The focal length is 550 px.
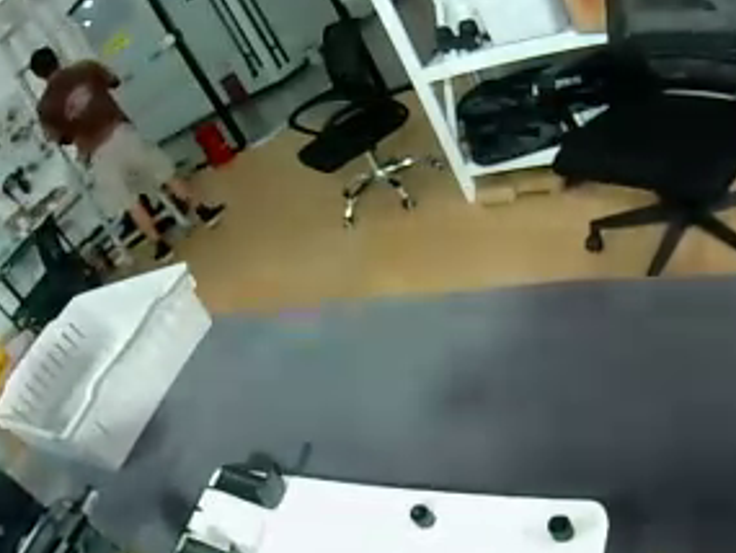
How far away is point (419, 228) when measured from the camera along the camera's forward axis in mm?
2169

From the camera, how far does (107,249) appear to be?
14.261 ft

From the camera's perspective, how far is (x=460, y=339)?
40.0 cm

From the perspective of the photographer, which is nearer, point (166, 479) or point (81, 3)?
point (166, 479)

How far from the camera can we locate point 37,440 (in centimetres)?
56.3

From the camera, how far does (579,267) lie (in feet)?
5.107

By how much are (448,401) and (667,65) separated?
143.1 cm

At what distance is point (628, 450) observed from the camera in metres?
0.260

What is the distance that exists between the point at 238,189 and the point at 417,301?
11.854ft

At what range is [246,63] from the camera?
168.75 inches

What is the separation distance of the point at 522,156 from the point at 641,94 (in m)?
0.561

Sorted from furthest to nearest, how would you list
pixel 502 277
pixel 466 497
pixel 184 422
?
pixel 502 277 → pixel 184 422 → pixel 466 497

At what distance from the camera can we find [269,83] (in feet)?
14.316

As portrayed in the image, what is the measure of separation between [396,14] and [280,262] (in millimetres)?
1259

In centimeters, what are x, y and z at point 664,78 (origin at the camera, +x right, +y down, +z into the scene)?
(82.0, -61.9, 135.6)

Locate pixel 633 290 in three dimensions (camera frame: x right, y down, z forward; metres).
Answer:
(0.185, 0.005, 0.353)

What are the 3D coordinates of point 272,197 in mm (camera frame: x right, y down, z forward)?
(-597, -499, 3362)

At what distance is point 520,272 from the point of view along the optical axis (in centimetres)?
166.8

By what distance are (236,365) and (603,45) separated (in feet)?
4.956

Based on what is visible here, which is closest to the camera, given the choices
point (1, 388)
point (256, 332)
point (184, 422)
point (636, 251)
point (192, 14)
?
point (184, 422)

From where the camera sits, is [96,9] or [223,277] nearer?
[223,277]

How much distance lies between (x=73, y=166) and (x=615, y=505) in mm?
5255

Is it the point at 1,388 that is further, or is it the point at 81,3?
the point at 81,3
